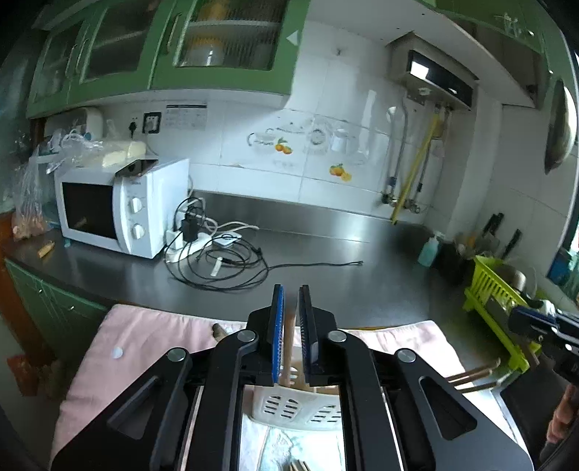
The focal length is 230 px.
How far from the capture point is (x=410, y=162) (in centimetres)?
84.4

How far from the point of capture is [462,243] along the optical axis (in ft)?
2.674

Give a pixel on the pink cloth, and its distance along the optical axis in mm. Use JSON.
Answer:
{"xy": [143, 339], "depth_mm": 319}

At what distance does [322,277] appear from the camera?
66.7 cm

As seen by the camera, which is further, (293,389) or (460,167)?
(460,167)

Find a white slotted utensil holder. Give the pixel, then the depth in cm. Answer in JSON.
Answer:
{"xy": [300, 405], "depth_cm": 19.6}

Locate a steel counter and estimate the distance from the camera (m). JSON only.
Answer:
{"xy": [326, 269], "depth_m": 0.715}

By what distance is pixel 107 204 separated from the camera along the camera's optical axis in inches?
18.30

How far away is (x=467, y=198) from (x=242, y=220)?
3.262ft

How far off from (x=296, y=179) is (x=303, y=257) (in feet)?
1.016

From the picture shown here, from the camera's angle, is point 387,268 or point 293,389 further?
point 387,268

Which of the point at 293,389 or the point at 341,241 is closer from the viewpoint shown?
the point at 293,389

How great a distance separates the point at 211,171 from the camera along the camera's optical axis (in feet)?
2.664

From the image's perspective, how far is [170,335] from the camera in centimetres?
34.9

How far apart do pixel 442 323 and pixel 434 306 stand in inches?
3.48

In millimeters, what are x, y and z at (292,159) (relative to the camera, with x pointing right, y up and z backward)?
(11, 287, -825)

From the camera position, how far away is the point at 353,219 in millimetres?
934

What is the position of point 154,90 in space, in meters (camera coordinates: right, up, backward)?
(-0.351, 0.374, -0.420)

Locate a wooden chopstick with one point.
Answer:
(288, 350)

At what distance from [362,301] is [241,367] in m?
0.583

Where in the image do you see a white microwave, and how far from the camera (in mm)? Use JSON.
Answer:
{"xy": [121, 206], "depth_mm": 458}

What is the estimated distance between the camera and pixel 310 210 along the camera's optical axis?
900mm

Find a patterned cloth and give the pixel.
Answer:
[300, 449]
